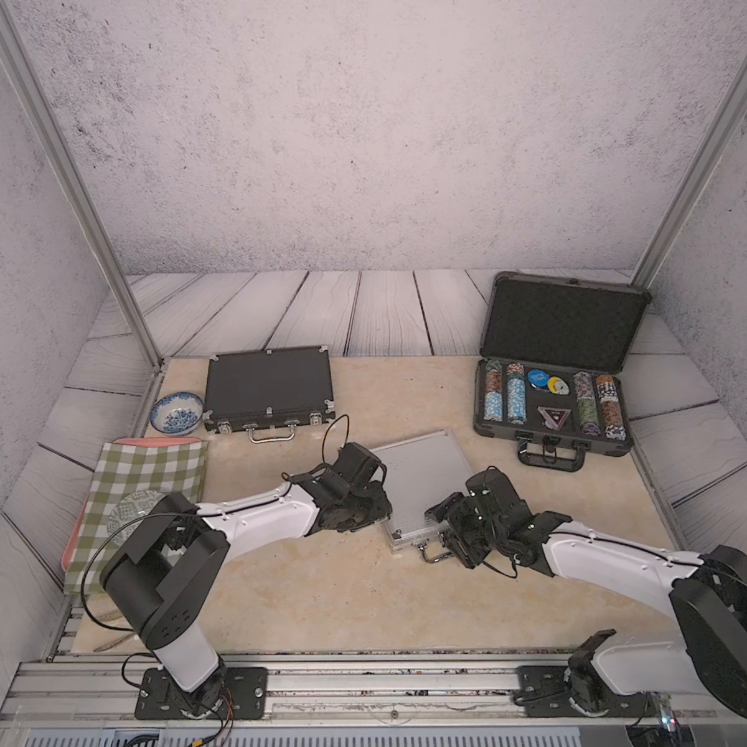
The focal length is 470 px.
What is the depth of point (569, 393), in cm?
109.0
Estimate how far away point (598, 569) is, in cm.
55.4
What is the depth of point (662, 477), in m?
1.041
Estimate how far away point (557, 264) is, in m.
1.071
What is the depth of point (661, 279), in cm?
102.7
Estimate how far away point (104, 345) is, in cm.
103.2
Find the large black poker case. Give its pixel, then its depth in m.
(549, 382), 1.100 m
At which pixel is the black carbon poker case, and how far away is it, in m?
(271, 392), 1.087 m
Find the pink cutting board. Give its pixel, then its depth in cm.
(142, 439), 107.4 cm
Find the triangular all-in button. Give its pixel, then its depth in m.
(554, 418), 1.046 m
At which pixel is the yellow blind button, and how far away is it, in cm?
(555, 385), 109.9 cm
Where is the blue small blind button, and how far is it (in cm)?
(538, 378), 111.4 cm
